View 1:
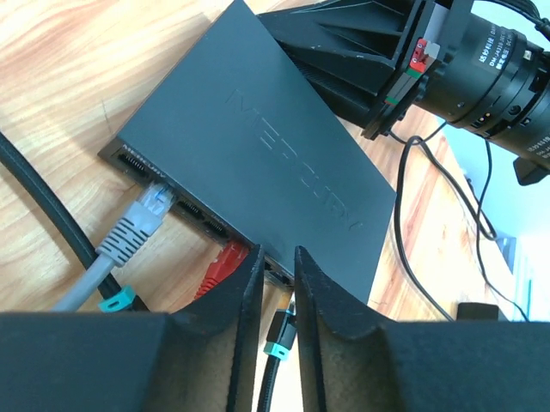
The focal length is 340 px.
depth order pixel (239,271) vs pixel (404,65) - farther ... pixel (404,65)
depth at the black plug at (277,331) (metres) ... 0.161
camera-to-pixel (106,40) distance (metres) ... 0.140
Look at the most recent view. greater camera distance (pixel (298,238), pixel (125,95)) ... pixel (298,238)
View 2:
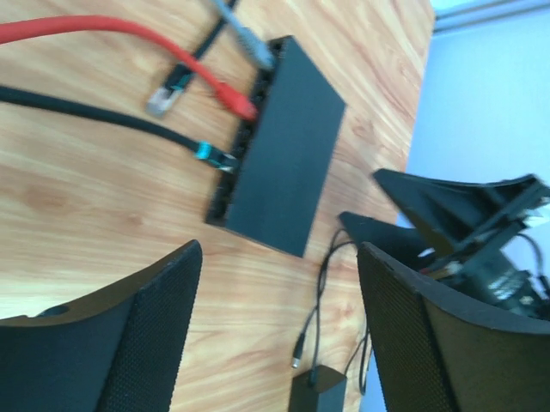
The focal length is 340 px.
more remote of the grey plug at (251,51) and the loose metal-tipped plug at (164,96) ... grey plug
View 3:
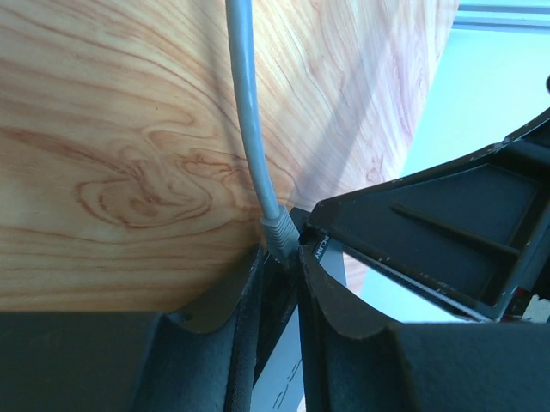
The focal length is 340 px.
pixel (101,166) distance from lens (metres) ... 0.074
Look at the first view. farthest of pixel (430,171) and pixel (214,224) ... pixel (430,171)
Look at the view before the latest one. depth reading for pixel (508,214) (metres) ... 0.231
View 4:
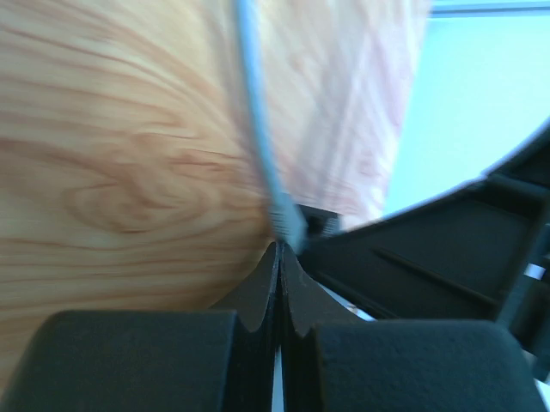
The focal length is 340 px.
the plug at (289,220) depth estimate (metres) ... 0.155
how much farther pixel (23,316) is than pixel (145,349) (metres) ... 0.036
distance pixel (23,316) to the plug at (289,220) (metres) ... 0.105
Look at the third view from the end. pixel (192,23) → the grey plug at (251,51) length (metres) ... 0.044
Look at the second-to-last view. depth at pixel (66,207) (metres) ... 0.070
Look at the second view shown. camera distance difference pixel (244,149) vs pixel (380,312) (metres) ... 0.129
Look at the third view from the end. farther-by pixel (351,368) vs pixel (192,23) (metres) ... 0.235
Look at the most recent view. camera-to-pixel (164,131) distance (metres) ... 0.090
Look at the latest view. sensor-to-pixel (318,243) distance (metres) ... 0.148
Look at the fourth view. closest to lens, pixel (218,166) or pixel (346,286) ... pixel (218,166)
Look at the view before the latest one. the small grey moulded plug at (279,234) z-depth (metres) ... 0.137
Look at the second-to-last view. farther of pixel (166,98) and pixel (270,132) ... pixel (270,132)
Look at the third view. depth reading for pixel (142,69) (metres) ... 0.075
